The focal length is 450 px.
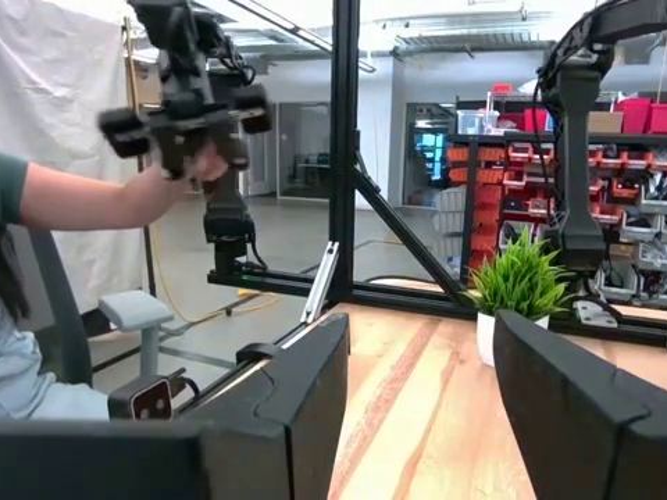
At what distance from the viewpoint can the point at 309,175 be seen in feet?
15.566

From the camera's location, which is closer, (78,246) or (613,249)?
(613,249)

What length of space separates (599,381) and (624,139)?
2253 mm

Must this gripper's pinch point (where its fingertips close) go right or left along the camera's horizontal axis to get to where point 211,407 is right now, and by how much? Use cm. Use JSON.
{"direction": "left", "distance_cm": 3.7}

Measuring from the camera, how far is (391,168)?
15.958ft

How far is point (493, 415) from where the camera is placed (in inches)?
17.83

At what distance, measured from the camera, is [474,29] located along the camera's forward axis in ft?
14.246

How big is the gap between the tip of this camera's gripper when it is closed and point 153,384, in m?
0.383

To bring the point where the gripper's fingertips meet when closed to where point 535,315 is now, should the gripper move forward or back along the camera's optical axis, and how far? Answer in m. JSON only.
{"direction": "forward", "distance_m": 0.409}

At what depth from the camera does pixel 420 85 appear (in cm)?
471.9

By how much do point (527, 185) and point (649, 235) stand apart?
0.732m

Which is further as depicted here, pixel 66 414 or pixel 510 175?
pixel 510 175

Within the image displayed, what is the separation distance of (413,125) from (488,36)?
112.9cm

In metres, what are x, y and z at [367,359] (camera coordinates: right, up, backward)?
(0.046, -0.143, -0.590)

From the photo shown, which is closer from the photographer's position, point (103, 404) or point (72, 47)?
point (103, 404)

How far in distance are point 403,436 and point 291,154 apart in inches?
178.79

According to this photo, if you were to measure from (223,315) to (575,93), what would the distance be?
2.942m

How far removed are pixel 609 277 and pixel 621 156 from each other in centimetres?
62.1

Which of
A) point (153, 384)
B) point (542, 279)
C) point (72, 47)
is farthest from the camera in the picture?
point (72, 47)

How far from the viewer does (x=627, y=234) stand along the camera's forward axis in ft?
6.397

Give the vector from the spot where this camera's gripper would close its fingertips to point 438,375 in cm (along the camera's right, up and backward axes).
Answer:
(10.7, -13.4, -43.1)

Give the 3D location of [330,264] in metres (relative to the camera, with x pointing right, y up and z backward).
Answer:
(-0.004, -0.025, -0.775)

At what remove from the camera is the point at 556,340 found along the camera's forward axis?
0.083m

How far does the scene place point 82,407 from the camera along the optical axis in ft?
2.732

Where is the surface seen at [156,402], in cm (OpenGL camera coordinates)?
(-16.1, -13.9, -42.7)

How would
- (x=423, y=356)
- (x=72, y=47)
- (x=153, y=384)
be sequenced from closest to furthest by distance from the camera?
(x=153, y=384) → (x=423, y=356) → (x=72, y=47)

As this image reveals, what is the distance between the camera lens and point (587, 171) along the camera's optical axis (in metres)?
0.630
